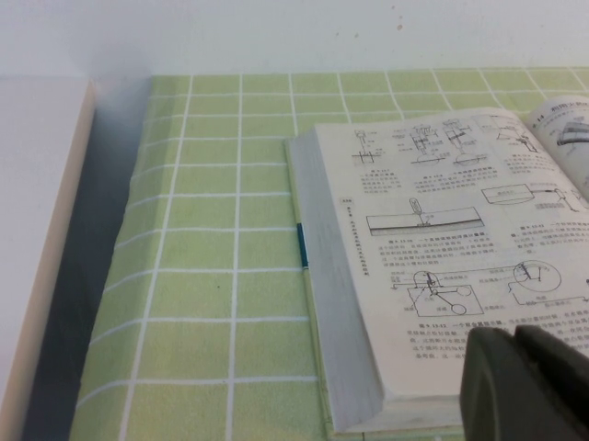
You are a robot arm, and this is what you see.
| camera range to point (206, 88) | 54 cm. |
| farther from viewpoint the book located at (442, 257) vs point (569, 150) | Point (569, 150). |
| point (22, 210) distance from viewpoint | 42 cm. |
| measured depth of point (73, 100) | 55 cm. |
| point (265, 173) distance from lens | 43 cm. |
